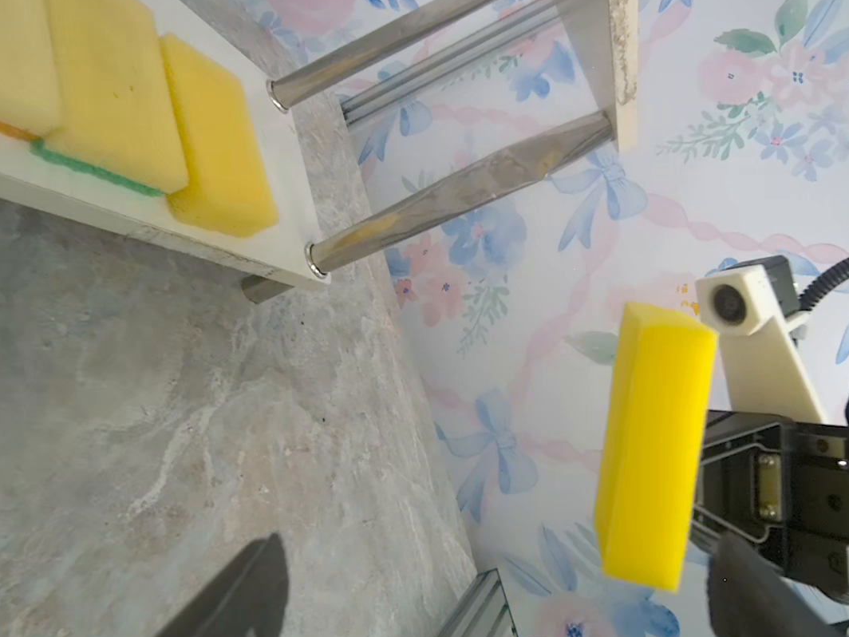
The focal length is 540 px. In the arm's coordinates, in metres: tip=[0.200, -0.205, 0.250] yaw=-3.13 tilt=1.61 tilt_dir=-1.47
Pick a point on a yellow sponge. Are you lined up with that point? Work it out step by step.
Yellow sponge: at (665, 350)
Going straight down, the gripper lands: left of the image
Error right in the image ~ 0.034 m
Error up in the image ~ 0.088 m
Image right, in the arm's axes = (cos(yaw), sin(yaw)) = (cos(-3.13), sin(-3.13)) = (-1.000, -0.012)
Image up, in the arm's axes = (-sin(yaw), cos(yaw)) = (0.012, -1.000)
Move = error right * image right + error up * image up = 0.034 * (-1.000, -0.012) + 0.088 * (0.012, -1.000) = (-0.033, -0.088) m
Goal = tip + move = (0.200, -0.205) + (-0.033, -0.088) = (0.167, -0.293) m
Distance to move = sqrt((-0.033)**2 + (-0.088)**2) = 0.094 m
Lined up (within 0.02 m)? 0.094 >= 0.02, so no
